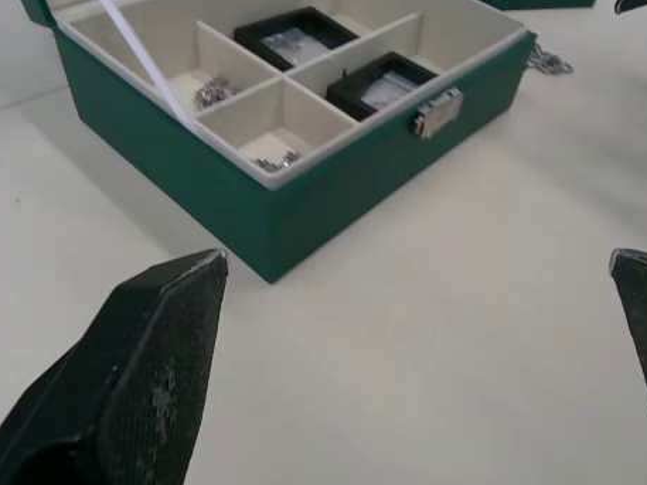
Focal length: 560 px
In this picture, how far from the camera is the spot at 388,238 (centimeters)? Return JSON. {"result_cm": 30.1}
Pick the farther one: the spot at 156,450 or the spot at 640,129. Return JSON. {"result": "spot at 640,129"}
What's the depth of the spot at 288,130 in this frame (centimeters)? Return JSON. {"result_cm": 33.2}
